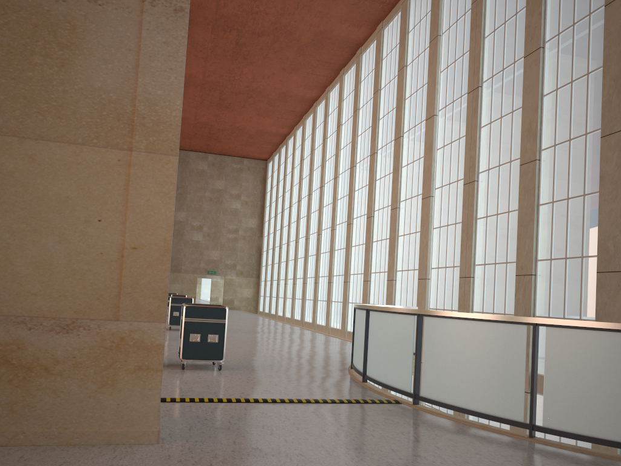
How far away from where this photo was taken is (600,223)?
13.8 metres

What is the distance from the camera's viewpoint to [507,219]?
58.5ft

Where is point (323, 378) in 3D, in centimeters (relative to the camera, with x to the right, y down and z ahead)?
(31, 340, 1233)

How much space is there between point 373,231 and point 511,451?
22383 mm

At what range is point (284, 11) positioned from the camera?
30.1 metres

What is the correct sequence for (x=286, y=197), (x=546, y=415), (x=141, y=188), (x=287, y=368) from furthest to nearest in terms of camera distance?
(x=286, y=197)
(x=287, y=368)
(x=546, y=415)
(x=141, y=188)

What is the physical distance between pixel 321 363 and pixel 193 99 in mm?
34045

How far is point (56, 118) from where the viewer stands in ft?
21.2

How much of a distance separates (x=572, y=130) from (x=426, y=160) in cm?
856

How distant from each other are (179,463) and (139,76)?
4.59 meters

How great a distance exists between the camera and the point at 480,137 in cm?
1986

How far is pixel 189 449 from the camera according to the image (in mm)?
6158

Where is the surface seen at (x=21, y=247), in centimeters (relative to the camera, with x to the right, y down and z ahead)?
(-334, 17, 621)

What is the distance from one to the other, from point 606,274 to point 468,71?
10.5 meters

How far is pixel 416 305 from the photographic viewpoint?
75.8 feet

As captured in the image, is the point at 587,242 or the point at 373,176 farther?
the point at 373,176

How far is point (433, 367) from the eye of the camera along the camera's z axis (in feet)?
30.6

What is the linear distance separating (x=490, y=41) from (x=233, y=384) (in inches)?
621

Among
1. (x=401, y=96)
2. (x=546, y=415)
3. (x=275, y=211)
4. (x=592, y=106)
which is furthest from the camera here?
(x=275, y=211)

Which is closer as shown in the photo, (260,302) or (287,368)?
(287,368)

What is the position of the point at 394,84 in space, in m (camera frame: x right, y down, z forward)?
(4.32, -7.64, 28.26)

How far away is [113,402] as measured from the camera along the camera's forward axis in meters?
6.26

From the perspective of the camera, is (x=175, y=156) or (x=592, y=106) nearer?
(x=175, y=156)
